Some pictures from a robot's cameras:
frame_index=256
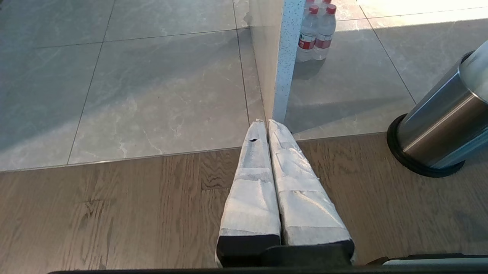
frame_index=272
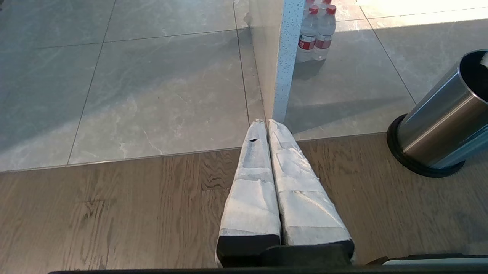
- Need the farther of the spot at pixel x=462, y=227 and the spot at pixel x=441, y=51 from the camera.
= spot at pixel x=441, y=51
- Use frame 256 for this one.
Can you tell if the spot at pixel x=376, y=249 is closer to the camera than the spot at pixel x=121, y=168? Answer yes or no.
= Yes.
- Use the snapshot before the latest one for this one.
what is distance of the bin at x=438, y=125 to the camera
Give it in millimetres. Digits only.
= 633
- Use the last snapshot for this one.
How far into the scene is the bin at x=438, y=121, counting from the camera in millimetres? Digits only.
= 631
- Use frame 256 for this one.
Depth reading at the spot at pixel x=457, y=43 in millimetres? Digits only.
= 1063
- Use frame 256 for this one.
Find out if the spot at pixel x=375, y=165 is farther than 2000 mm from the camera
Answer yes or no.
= No.
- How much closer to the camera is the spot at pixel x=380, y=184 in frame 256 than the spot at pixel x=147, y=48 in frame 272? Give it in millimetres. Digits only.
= 346
